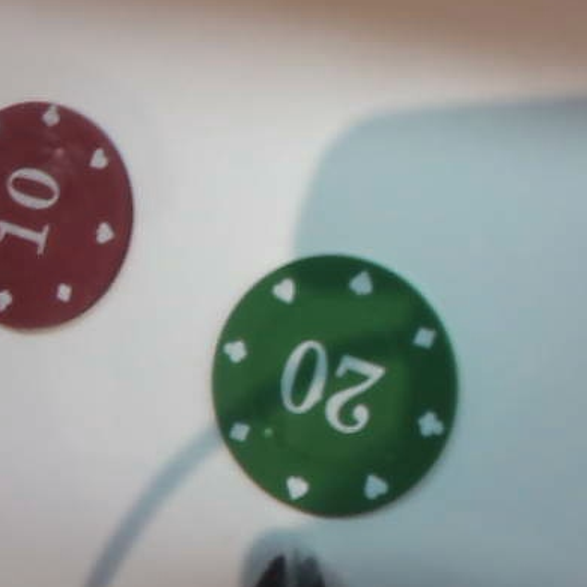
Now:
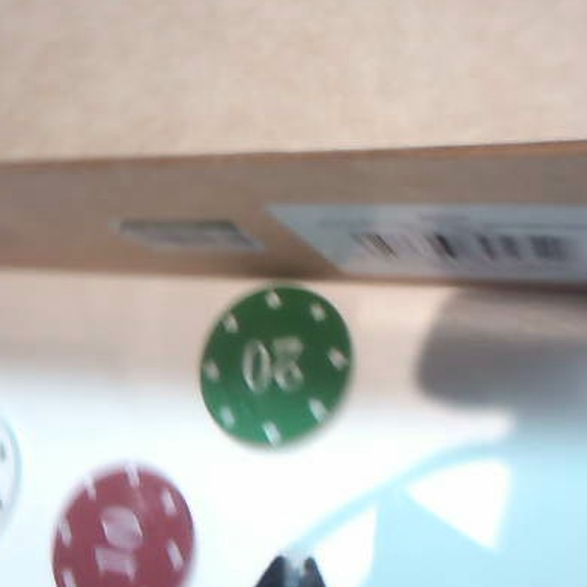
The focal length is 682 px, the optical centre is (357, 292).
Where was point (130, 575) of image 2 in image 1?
[39, 243]
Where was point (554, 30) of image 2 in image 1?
out of view
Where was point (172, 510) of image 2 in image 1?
[102, 168]
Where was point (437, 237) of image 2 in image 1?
out of view
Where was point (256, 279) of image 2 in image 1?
out of view
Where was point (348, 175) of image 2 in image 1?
out of view
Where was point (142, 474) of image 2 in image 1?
[62, 114]
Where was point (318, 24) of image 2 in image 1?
out of view
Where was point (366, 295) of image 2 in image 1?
out of view
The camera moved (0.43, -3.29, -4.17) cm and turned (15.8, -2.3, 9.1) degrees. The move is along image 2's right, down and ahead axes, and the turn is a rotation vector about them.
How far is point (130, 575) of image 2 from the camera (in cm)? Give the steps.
In image 1: (39, 243)
Lens distortion: small
Without the rotation = (39, 243) rotated by (-15.8, 2.3, -9.1) degrees = (75, 482)
Parallax in y = 482 - 575 = -93 px
Pixels from centre = 482 - 292 = 190 px
Depth = (focal length * move down - pixels from centre * move ahead) / parallax = (682 * (-3.29) - 190 * (-4.17)) / (-93) = (-2243.78 - (-792.3)) / (-93) = -1451.48 / (-93) = 15.6 cm
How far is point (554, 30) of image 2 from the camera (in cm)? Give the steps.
In image 1: out of view, so can't triangulate
Depth: about 8.3 cm
